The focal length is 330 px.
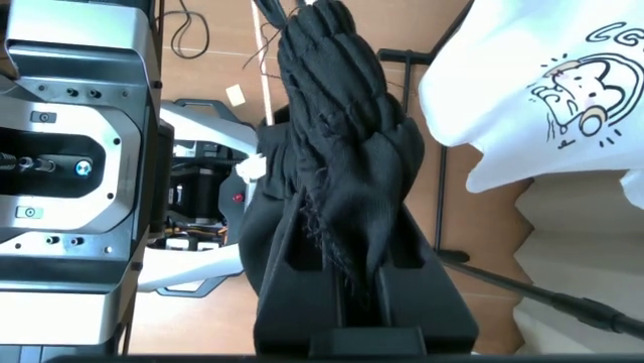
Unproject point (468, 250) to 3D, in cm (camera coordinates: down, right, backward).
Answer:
(26.3, 54.6, -120.7)

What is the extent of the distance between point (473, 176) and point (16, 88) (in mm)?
899

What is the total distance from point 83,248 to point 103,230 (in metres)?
0.033

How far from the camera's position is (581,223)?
0.961 m

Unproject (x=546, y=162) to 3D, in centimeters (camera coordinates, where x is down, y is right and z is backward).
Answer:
(-3.0, 40.7, -58.5)

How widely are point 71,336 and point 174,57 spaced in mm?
1170

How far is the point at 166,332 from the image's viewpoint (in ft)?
3.853

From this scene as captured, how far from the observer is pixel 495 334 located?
1191mm

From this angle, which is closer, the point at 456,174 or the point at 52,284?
the point at 52,284

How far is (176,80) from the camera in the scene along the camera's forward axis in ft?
4.135

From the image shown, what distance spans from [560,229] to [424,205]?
0.438m

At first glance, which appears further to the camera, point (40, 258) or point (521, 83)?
point (521, 83)

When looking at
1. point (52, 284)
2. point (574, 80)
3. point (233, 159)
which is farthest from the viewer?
point (233, 159)

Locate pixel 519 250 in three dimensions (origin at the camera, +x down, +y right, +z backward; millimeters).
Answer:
(263, 737, -1204)

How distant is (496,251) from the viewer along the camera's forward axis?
121.0cm

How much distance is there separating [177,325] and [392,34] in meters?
1.367

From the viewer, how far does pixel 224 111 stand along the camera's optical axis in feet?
3.407

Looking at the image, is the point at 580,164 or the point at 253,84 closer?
the point at 580,164

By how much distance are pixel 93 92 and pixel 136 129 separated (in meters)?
0.073

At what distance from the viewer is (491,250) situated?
1.210 metres

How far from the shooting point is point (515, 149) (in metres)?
0.695

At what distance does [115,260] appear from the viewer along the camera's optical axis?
0.376 metres

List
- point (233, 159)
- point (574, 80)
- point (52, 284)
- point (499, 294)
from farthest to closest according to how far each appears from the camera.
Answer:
point (499, 294) > point (233, 159) > point (574, 80) > point (52, 284)
